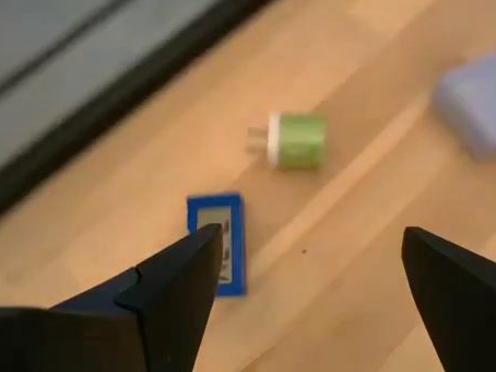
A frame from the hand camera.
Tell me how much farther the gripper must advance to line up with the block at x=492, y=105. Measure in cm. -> 12.1 centimetres
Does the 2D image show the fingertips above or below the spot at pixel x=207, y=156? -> below
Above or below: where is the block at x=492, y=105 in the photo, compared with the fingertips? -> above
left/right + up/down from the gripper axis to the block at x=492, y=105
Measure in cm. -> 12.0 centimetres right; 2.4 centimetres up
